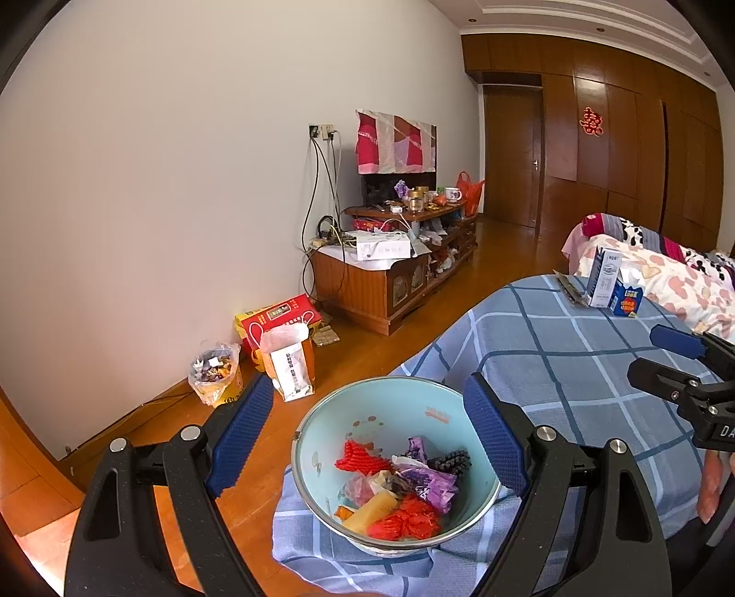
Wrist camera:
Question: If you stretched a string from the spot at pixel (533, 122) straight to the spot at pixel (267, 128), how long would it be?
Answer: 355.5 cm

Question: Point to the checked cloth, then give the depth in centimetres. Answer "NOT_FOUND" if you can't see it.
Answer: (574, 368), 32.2 cm

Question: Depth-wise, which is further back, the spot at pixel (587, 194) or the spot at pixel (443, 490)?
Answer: the spot at pixel (587, 194)

